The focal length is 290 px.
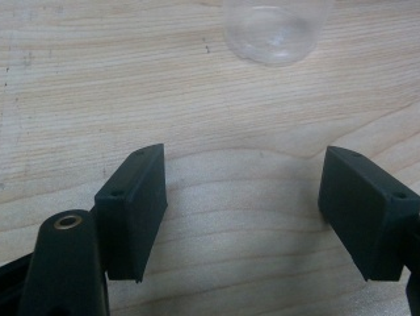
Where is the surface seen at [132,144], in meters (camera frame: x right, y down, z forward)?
(-0.032, -0.006, 0.120)

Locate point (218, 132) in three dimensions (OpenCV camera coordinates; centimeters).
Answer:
(0.4, -1.1, 12.2)

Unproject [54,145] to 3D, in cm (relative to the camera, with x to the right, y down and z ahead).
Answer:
(-6.5, -0.5, 12.0)

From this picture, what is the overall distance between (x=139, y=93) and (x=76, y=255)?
93 mm

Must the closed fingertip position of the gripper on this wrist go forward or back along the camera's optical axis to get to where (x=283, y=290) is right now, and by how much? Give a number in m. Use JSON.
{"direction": "back", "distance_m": 0.021}

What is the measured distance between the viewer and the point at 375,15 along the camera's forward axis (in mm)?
160

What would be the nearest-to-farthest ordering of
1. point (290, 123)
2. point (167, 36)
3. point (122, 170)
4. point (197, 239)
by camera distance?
point (122, 170)
point (197, 239)
point (290, 123)
point (167, 36)

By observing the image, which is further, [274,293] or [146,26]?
[146,26]

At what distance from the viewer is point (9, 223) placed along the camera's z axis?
0.105 metres

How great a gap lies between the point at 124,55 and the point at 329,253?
12.9cm

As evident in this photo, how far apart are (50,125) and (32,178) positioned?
2.5 centimetres

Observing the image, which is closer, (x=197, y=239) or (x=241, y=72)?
(x=197, y=239)

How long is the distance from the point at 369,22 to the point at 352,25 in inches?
0.42

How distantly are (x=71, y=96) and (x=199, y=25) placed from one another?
0.077 m

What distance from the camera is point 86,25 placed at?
0.157m

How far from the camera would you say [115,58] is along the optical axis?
14.4 cm

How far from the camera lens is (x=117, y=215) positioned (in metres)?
0.065

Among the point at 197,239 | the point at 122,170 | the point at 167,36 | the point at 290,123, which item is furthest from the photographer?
the point at 167,36

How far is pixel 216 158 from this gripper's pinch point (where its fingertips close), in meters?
0.013

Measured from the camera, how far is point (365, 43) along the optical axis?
0.487 ft

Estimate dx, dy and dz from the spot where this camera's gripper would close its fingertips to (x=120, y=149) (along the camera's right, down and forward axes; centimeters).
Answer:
(-5.0, -1.1, 0.6)

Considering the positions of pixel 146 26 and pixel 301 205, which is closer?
pixel 301 205

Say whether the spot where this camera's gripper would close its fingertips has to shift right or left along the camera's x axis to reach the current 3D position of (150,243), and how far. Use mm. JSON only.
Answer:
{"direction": "left", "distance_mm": 29}

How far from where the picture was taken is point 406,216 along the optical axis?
0.206 feet

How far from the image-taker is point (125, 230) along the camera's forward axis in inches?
2.61

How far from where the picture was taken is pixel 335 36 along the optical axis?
0.496 feet

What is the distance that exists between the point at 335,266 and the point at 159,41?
132mm
